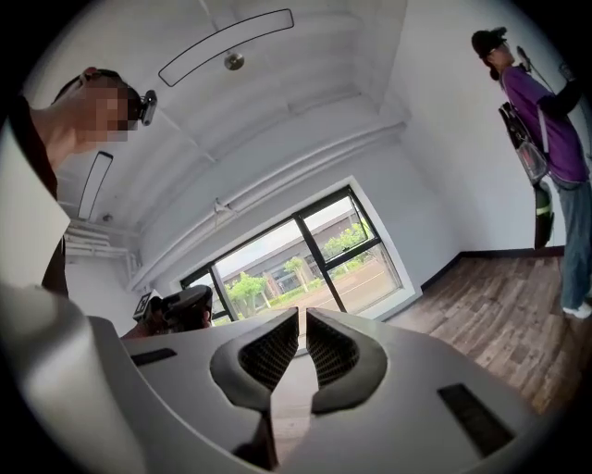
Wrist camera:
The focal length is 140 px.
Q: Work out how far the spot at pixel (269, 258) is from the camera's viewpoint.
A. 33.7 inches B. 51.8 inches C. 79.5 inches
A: C
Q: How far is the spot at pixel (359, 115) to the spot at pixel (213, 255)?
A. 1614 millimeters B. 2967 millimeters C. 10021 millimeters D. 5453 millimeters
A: B
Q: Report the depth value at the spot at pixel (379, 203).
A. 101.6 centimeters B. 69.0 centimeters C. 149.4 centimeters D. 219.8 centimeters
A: C
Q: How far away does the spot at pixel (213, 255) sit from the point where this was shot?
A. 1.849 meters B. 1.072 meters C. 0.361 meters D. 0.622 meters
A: A
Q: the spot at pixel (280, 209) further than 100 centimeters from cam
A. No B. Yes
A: B
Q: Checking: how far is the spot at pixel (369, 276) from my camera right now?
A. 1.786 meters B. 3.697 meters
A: A
